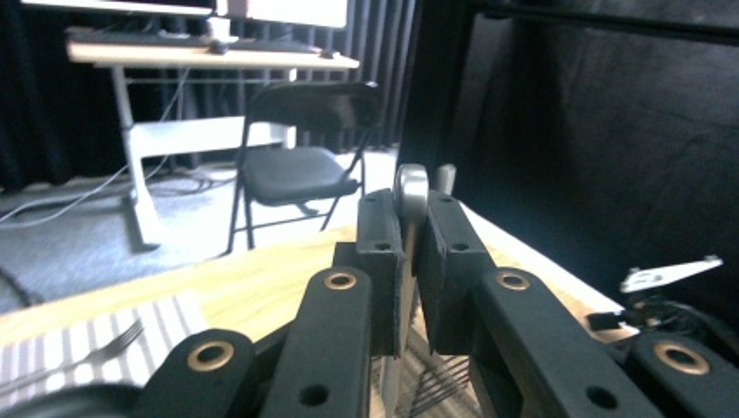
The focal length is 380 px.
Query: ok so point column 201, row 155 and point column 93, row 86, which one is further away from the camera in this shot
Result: Point column 201, row 155
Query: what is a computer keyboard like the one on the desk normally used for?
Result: it's used for typing text and commands into a computer.
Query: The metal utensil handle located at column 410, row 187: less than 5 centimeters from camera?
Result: No
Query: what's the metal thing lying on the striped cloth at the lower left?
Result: a fork
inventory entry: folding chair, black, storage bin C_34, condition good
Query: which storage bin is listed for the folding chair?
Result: bin C_34
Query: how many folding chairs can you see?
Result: there is one folding chair.
